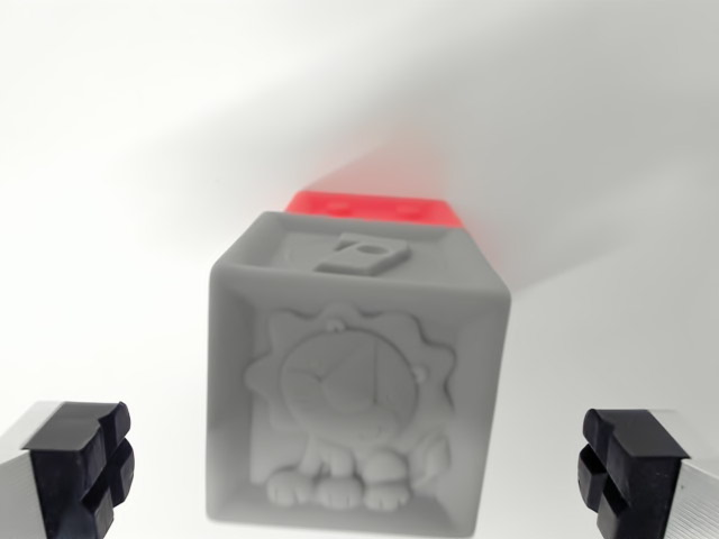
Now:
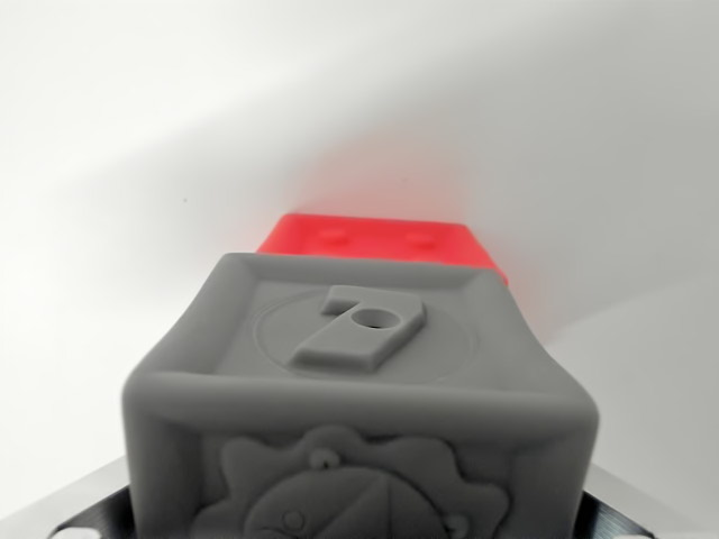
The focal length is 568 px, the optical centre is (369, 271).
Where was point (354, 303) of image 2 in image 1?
[357, 242]
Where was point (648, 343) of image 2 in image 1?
[595, 297]
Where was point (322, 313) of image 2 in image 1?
[335, 249]
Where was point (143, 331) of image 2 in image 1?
[182, 288]
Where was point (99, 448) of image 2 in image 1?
[143, 387]
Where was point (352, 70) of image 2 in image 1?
[353, 74]
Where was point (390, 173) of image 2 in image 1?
[384, 158]
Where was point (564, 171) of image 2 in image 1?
[524, 156]
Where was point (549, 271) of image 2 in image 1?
[514, 238]
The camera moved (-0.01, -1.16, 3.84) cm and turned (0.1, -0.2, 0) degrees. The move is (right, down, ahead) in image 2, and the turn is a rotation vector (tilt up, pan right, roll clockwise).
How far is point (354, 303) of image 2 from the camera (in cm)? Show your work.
Same point in image 1: (357, 242)
Lens distortion: small
With the camera's turn undone = (357, 242) rotated by (-0.1, 0.2, 0) degrees = (359, 243)
Shift in y = 243 − 303 = -60 px
Pixels from centre = 243 − 271 = -28 px
Depth = (focal length × move down − pixels from centre × move ahead) ÷ shift = (568 × (-1.16) − (-28) × 3.84) ÷ (-60) = (-658.88 − (-107.52)) ÷ (-60) = -551.36 ÷ (-60) = 9.2 cm
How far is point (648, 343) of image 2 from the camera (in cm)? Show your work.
Same point in image 1: (595, 297)
Lens distortion: small
With the camera's turn undone = (595, 297) rotated by (-0.1, 0.2, 0) degrees = (597, 298)
Shift in x = 597 − 648 = -51 px
Pixels from centre = 597 − 369 = 228 px
Depth = (focal length × move right − pixels from centre × move ahead) ÷ shift = (568 × (-0.01) − 228 × 3.84) ÷ (-51) = (-5.68 − 875.52) ÷ (-51) = -881.2 ÷ (-51) = 17.3 cm
